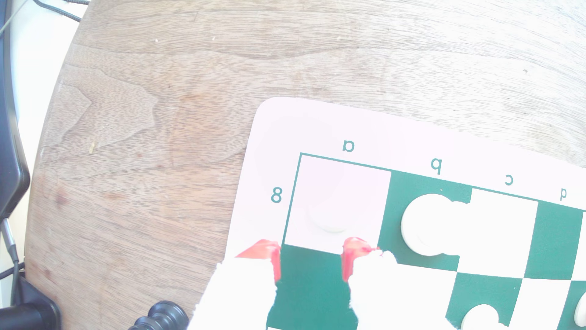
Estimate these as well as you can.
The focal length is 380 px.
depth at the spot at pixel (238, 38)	6.4 inches
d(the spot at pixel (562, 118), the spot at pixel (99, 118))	9.5 inches
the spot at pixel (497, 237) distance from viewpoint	5.7 inches
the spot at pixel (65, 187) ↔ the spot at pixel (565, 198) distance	10.2 inches
